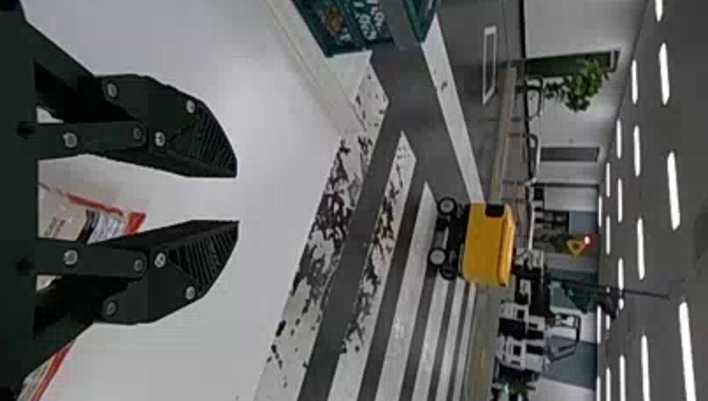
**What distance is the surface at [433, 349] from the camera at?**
13.1 ft

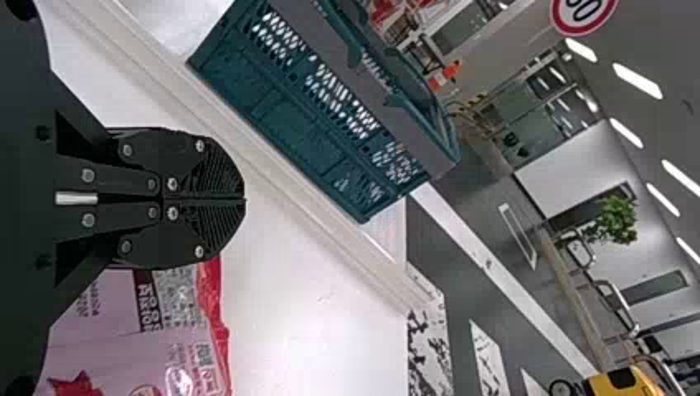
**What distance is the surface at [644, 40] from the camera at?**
17.2 ft

